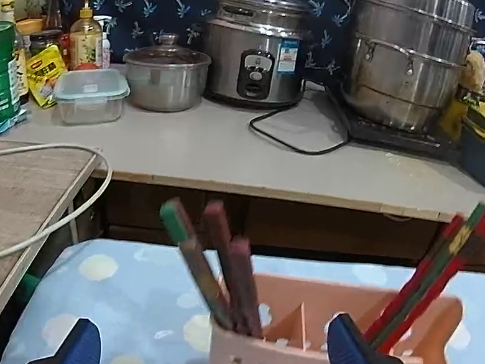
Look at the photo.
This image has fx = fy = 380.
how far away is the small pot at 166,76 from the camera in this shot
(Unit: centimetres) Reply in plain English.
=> From where the picture was taken, the small pot at 166,76 is about 73.0 centimeters away.
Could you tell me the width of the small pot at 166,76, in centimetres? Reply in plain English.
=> The width across the small pot at 166,76 works out to 17.1 centimeters.
